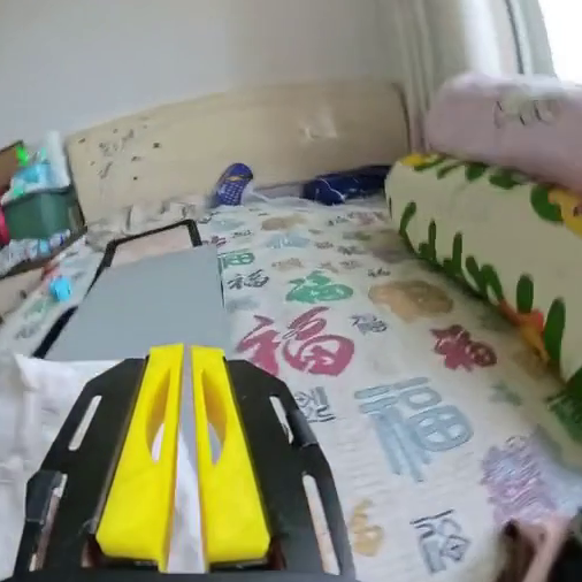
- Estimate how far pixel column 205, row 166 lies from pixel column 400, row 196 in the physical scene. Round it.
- 1.9 m.
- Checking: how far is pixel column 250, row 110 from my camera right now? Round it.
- 2.7 m.
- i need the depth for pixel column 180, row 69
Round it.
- 2.5 m.
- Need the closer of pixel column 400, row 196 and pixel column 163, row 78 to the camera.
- Pixel column 400, row 196.
